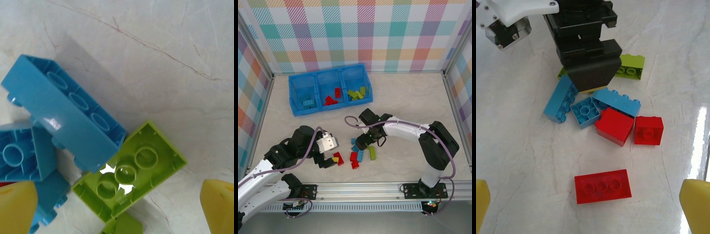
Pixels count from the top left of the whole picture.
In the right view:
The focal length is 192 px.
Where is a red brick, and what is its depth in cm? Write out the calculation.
Location: (603, 186)
Edge pixels: (575, 190), (629, 183)
Size in pixels = sqrt((629 - 575)**2 + (190 - 183)**2) = 54 px
Actual size ~ 6.4 cm
Distance from the camera = focal length * actual size / size in pixels = 192 * 6.4 / 54 = 22.8 cm
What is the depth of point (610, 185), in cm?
22.3
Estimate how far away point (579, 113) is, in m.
0.271
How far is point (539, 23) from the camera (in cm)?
36.8
